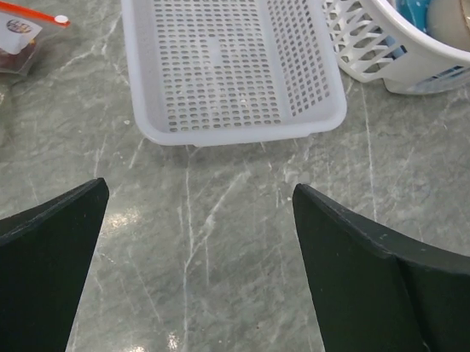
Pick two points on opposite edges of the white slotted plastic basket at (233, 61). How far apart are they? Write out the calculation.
Physical span: about 26.7 cm
Opposite edges: (126, 48), (327, 30)
Span in the image = sqrt((327 - 126)^2 + (48 - 30)^2) = 202 px
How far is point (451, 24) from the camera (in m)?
0.484
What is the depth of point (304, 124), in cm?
40.5
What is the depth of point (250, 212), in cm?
46.9
